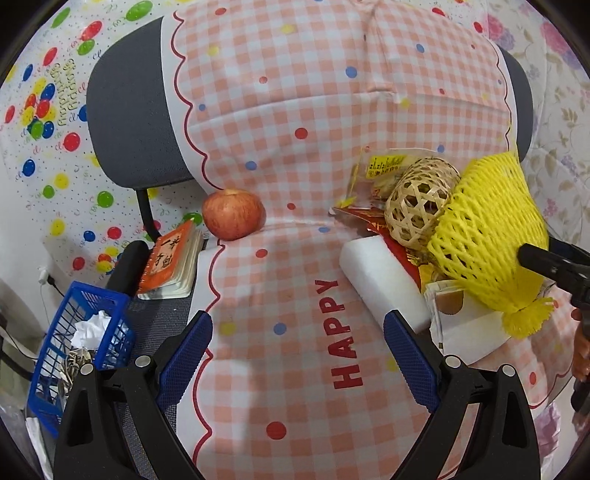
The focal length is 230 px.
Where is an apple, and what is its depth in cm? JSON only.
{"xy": [232, 214], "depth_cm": 27.4}
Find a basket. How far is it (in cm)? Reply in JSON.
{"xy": [113, 352], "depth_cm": 14.7}
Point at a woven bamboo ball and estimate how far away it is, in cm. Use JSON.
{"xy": [415, 205], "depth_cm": 17.4}
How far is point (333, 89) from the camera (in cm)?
20.8
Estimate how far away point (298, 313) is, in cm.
20.9
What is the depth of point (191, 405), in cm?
14.8
